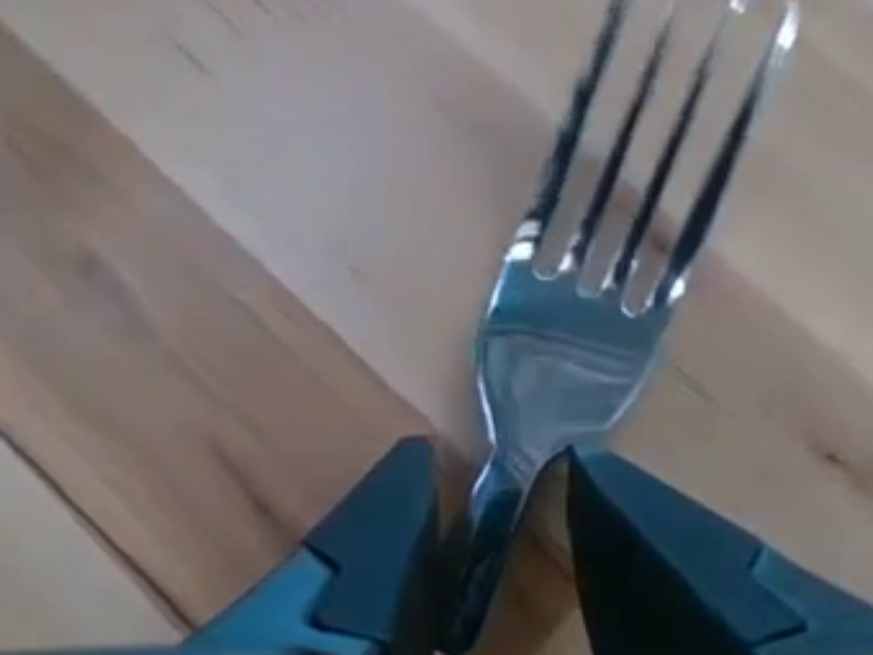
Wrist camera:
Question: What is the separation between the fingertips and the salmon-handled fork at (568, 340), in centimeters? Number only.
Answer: 1.9

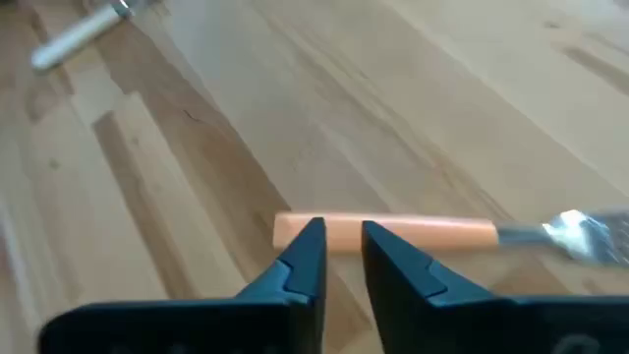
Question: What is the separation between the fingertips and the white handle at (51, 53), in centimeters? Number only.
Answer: 31.7

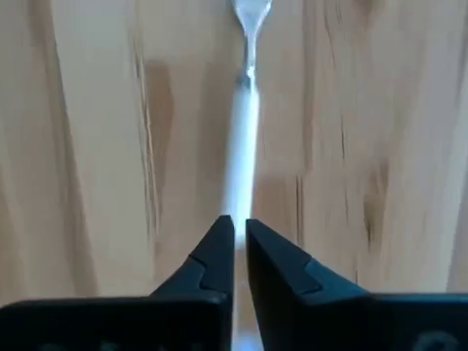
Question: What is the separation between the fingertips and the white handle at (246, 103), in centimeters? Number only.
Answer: 8.0

